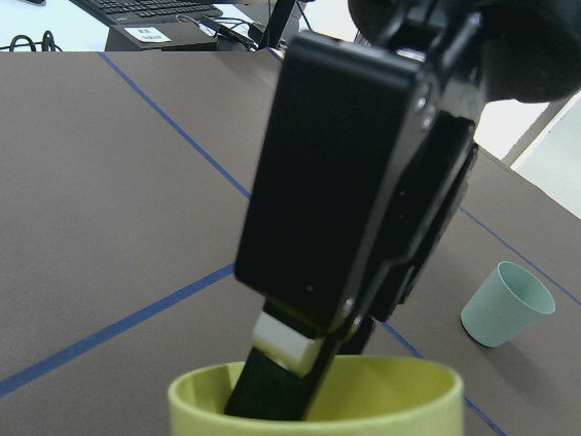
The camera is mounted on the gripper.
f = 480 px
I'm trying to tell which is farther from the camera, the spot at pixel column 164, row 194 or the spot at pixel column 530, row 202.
spot at pixel column 530, row 202
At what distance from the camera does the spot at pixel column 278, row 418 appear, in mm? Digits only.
146
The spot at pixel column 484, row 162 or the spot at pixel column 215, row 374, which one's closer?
spot at pixel column 215, row 374
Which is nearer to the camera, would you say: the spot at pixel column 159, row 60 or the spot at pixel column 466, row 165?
spot at pixel column 466, row 165
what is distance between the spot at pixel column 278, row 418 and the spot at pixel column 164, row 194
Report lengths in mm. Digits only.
403
